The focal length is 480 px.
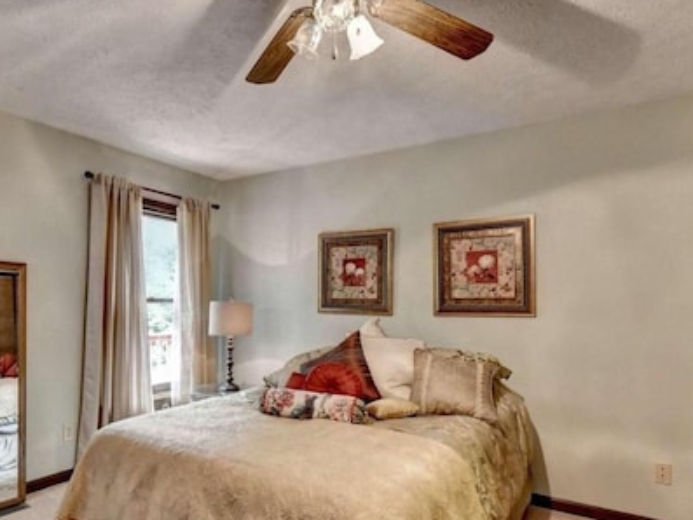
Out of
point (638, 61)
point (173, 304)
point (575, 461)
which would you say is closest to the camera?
point (638, 61)

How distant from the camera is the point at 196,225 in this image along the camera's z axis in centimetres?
414

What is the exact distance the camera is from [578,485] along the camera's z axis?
9.67 feet

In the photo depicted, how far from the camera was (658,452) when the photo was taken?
278cm

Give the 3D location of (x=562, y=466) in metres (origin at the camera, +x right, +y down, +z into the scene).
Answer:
(1.32, 1.28, 2.99)

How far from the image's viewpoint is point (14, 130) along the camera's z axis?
9.68 feet

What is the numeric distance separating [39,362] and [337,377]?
198cm

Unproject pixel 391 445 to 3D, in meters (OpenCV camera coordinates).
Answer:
(0.18, 0.76, 1.93)

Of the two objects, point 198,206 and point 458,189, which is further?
point 198,206

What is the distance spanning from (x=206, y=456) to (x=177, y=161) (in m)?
2.81

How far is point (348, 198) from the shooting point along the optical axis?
386 centimetres

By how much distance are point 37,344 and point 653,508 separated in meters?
3.86

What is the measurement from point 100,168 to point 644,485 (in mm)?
4066

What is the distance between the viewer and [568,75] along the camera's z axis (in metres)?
2.62

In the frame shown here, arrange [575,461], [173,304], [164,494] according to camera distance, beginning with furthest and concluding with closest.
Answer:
[173,304] → [575,461] → [164,494]

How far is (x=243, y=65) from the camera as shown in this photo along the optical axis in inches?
94.1

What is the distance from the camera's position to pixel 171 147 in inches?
140

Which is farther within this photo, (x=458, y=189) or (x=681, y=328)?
(x=458, y=189)

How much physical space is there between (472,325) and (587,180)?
1.11m

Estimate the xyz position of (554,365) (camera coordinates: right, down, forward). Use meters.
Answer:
(1.27, 0.66, 3.06)

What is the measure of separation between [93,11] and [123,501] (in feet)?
6.48

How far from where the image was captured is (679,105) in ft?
9.56

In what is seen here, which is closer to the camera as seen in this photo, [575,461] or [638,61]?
[638,61]
